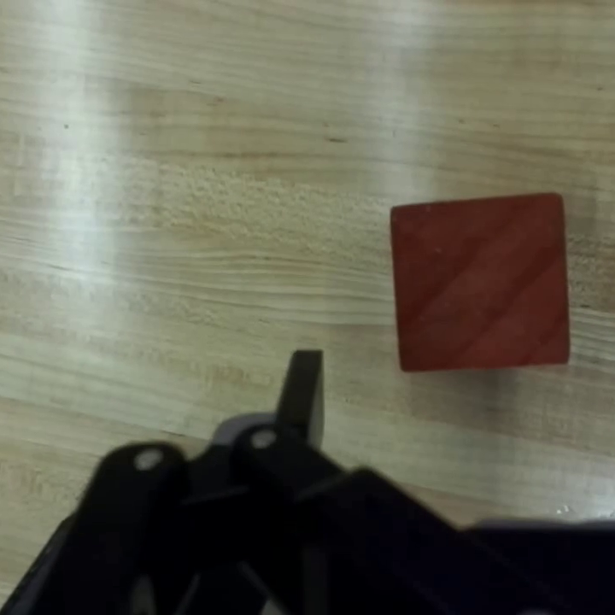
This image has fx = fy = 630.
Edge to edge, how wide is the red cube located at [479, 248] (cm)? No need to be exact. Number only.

5

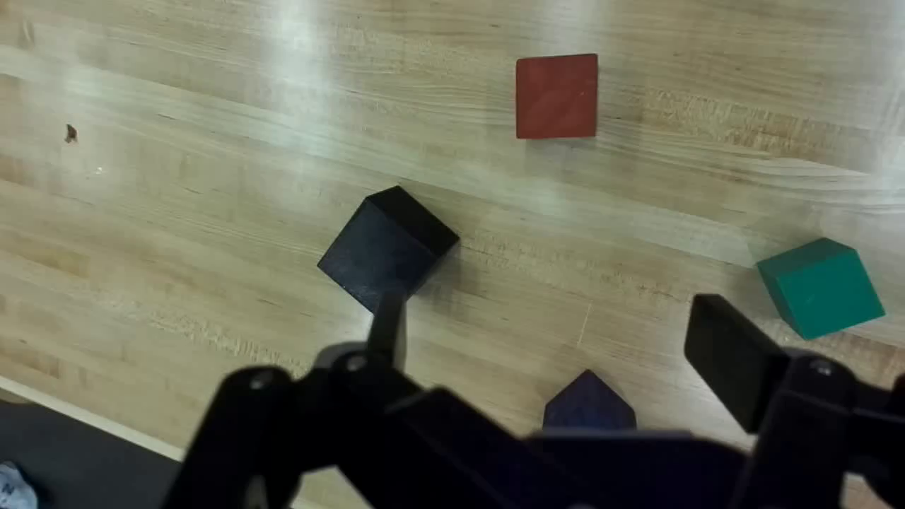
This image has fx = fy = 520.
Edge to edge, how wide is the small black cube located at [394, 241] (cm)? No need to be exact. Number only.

7

